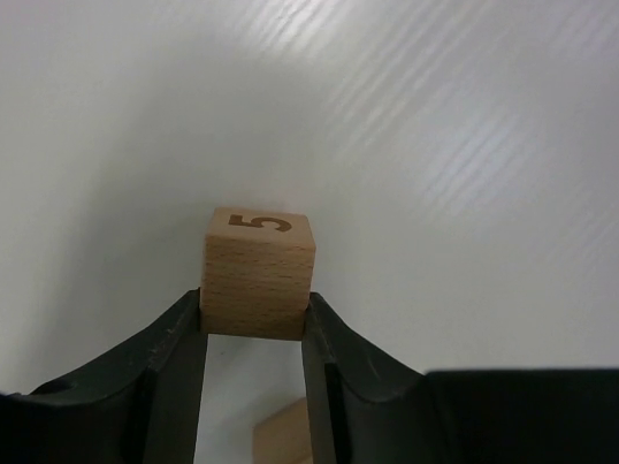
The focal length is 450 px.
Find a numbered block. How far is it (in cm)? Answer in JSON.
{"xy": [260, 252], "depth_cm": 12.0}
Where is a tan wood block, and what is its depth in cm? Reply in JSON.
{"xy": [283, 454], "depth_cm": 16.1}
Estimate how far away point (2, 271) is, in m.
0.154
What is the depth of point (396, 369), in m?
0.082
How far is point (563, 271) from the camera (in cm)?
16.7
